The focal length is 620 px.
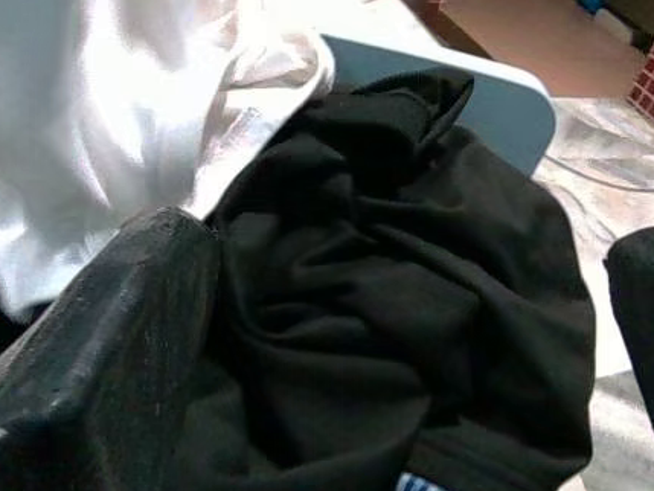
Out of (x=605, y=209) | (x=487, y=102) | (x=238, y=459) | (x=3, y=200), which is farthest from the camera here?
(x=605, y=209)

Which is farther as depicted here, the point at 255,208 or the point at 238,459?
the point at 255,208

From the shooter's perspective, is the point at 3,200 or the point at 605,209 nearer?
the point at 3,200

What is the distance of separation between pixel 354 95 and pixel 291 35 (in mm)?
48

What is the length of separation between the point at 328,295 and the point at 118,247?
17.4cm

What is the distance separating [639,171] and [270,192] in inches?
58.88

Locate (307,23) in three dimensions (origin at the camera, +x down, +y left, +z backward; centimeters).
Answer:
(-10.2, 0.9, -28.3)

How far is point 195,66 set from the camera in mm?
249

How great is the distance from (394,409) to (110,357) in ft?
0.609

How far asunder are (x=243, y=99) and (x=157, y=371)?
209 mm

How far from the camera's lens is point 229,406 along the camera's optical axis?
0.737 feet

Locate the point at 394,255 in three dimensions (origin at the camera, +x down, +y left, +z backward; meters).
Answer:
(0.004, -0.030, -0.274)

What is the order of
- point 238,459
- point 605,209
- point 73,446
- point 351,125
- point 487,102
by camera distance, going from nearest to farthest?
1. point 73,446
2. point 238,459
3. point 351,125
4. point 487,102
5. point 605,209

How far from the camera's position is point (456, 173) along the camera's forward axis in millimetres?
312

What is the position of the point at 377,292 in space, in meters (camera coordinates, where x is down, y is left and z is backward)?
(0.019, -0.020, -0.251)

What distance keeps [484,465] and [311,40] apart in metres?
0.197

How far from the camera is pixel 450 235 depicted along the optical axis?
0.931 ft

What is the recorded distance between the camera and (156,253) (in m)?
0.080

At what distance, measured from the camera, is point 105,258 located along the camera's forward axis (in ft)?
0.255

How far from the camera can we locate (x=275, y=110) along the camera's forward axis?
0.270 m

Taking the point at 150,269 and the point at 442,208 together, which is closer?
the point at 150,269

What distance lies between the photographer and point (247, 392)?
233mm

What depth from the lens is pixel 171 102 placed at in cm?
23.6
